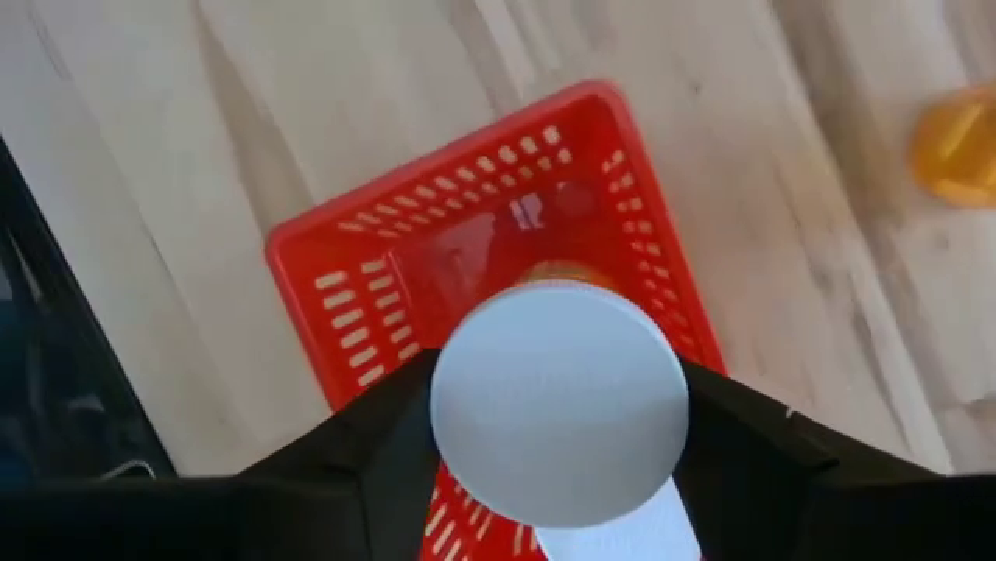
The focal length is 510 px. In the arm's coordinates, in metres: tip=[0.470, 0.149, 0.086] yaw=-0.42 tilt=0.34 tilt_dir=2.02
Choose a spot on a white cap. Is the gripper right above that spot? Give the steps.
White cap: pixel (557, 404)
Spot straight below the gripper: (555, 368)
Error right in the picture ≈ 0.005 m
Error up in the picture ≈ 0.001 m
Picture right, in the arm's axes = (cos(yaw), sin(yaw)) = (cos(-0.42), sin(-0.42)) = (0.913, -0.408)
Picture up, in the arm's axes = (-sin(yaw), cos(yaw)) = (0.408, 0.913)
Move = error right × picture right + error up × picture up = 0.005 × (0.913, -0.408) + 0.001 × (0.408, 0.913) = (0.005, -0.001) m
Goal = tip + move = (0.470, 0.149) + (0.005, -0.001) = (0.475, 0.148) m
Length of the move = √(0.005² + (-0.001)²) = 0.005 m
Lined up (within 0.02 m)? 0.005 < 0.02, so yes
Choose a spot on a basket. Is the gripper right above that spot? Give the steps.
Basket: pixel (537, 194)
Spot straight below the gripper: (555, 368)
Error right in the picture ≈ -0.022 m
Error up in the picture ≈ 0.039 m
Picture right, in the arm's axes = (cos(yaw), sin(yaw)) = (cos(-0.42), sin(-0.42)) = (0.913, -0.408)
Picture up, in the arm's axes = (-sin(yaw), cos(yaw)) = (0.408, 0.913)
Move = error right × picture right + error up × picture up = -0.022 × (0.913, -0.408) + 0.039 × (0.408, 0.913) = (-0.004, 0.045) m
Goal = tip + move = (0.470, 0.149) + (-0.004, 0.045) = (0.466, 0.194) m
Length of the move = √((-0.004)² + 0.045²) = 0.045 m
Lined up (within 0.02 m)? 0.045 ≥ 0.02, so no
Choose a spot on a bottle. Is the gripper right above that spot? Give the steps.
Bottle: pixel (953, 153)
Spot straight below the gripper: (555, 368)
Error right in the picture ≈ 0.110 m
Error up in the picture ≈ 0.051 m
Picture right, in the arm's axes = (cos(yaw), sin(yaw)) = (cos(-0.42), sin(-0.42)) = (0.913, -0.408)
Picture up, in the arm's axes = (-sin(yaw), cos(yaw)) = (0.408, 0.913)
Move = error right × picture right + error up × picture up = 0.110 × (0.913, -0.408) + 0.051 × (0.408, 0.913) = (0.121, 0.002) m
Goal = tip + move = (0.470, 0.149) + (0.121, 0.002) = (0.591, 0.151) m
Length of the move = √(0.121² + 0.002²) = 0.121 m
Lined up (within 0.02 m)? 0.121 ≥ 0.02, so no
